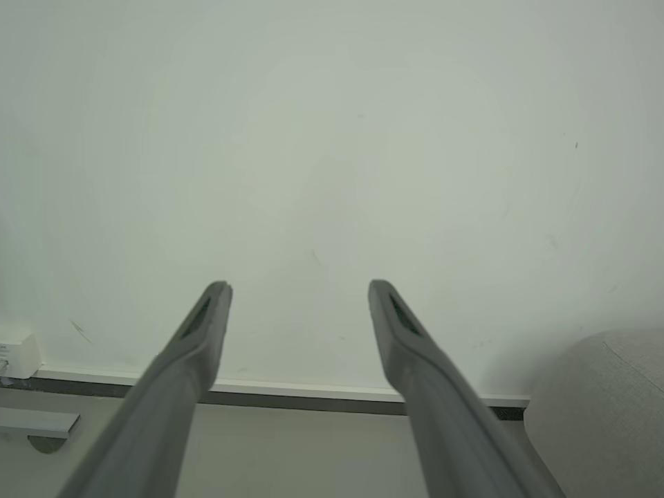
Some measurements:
Out of pixel (469, 230) and the seat at pixel (644, 409), which one is the farther away? Answer in a sentence.
My answer is pixel (469, 230).
As seen in the photo, which lies farther from the camera: pixel (288, 394) or pixel (188, 264)? Tell me briefly.
Looks like pixel (288, 394).
How far into the scene is pixel (381, 189), counting from the camera? Give it in cm. Tell me briefly.
57.7 centimetres.
Which is at less depth: pixel (181, 44) or pixel (538, 131)? Tell me briefly.
Going with pixel (181, 44).
Pixel (297, 483) is less than 100 centimetres from camera, true? True or false?
True.
